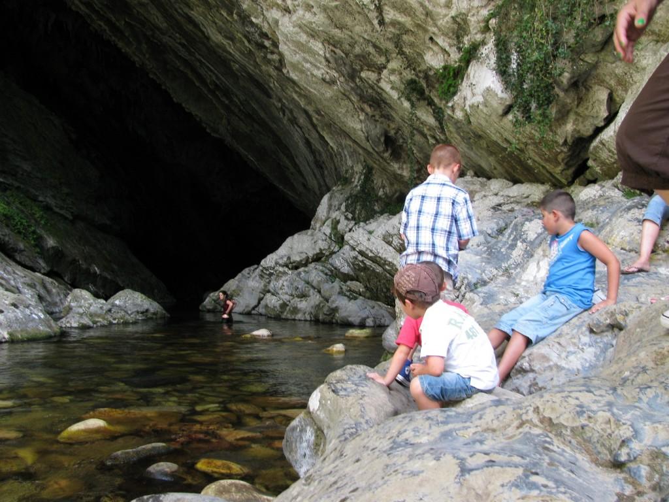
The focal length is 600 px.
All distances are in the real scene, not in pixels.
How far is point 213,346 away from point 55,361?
2.45 m

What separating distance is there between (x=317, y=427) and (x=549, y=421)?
67.1 inches

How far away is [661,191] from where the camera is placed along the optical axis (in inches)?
69.7

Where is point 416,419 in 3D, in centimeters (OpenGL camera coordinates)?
(33, -67, -239)

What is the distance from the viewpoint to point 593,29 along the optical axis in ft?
25.2

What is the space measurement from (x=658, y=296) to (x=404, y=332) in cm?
207

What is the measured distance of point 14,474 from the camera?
3779 millimetres

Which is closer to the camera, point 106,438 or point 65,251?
point 106,438

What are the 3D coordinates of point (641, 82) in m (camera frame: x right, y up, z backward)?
(3.74, 2.06, -7.35)

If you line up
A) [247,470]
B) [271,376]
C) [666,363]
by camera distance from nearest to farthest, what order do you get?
[666,363], [247,470], [271,376]

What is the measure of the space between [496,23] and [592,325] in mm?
6138

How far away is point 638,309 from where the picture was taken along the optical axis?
3.67 meters

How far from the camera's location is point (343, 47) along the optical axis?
11172 millimetres

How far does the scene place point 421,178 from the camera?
44.6ft

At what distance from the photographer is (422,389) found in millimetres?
2959

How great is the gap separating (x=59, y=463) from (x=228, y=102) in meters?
15.9

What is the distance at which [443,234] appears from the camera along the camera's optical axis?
3.98 m

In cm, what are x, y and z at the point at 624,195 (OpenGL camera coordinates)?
(362, 70, -752)

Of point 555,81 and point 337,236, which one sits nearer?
point 555,81

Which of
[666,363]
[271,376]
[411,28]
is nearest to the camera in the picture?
[666,363]

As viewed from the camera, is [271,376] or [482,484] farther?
[271,376]

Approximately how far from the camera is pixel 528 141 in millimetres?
8836

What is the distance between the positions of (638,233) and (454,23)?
4746 millimetres
